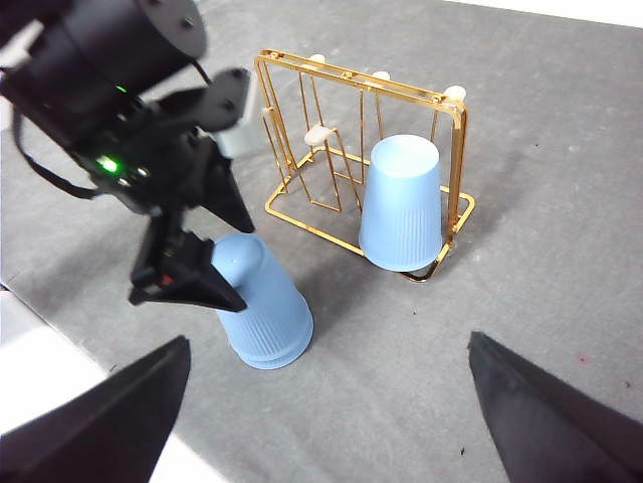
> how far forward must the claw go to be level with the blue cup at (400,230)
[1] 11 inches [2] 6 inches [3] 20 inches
[1]
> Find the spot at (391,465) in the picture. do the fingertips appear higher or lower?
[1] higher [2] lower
[1]
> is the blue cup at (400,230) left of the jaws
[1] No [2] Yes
[1]
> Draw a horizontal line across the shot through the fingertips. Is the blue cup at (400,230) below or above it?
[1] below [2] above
[2]
